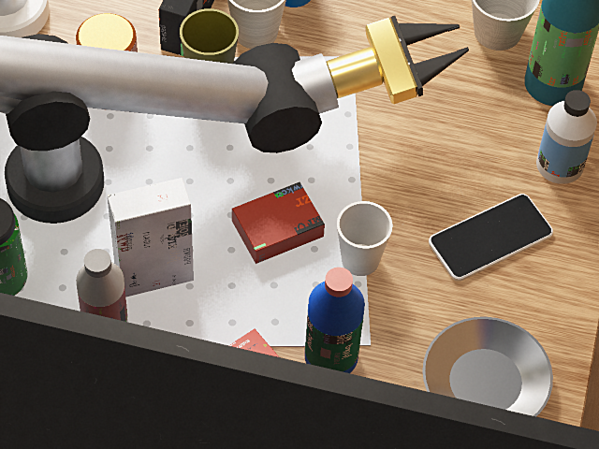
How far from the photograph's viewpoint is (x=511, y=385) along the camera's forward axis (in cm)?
203.8

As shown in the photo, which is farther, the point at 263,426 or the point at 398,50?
the point at 398,50

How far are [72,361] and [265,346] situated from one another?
20.14 inches

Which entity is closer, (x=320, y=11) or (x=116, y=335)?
(x=116, y=335)

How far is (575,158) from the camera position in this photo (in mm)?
2151

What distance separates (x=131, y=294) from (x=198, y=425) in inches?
21.97

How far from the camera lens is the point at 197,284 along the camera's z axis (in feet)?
6.886

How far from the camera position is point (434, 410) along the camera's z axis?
1426mm

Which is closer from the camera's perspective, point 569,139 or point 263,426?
point 263,426

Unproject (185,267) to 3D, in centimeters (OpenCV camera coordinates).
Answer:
(-13.4, 5.1, 207.1)

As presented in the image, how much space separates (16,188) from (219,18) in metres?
0.329

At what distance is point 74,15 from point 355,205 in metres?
0.503

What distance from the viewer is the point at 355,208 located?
6.815 feet

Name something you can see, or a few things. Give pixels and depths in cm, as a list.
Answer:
- phone [490,237]: 214.1 cm
- bottle [101,286]: 196.1 cm

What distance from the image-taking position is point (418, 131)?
2233mm

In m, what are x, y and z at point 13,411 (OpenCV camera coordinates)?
(-0.262, 0.171, 1.616)

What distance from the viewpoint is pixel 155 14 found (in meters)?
2.321

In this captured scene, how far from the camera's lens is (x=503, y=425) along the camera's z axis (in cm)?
142.1
